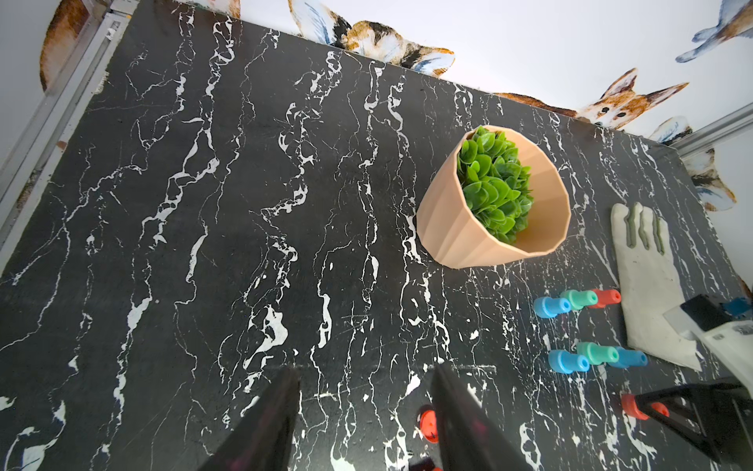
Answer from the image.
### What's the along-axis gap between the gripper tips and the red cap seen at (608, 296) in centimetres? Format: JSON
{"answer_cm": 22.3}

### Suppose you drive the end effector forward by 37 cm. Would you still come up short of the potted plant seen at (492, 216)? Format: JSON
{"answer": false}

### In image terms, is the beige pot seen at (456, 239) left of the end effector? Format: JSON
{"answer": false}

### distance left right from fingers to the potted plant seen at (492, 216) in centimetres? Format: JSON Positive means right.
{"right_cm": 11.9}

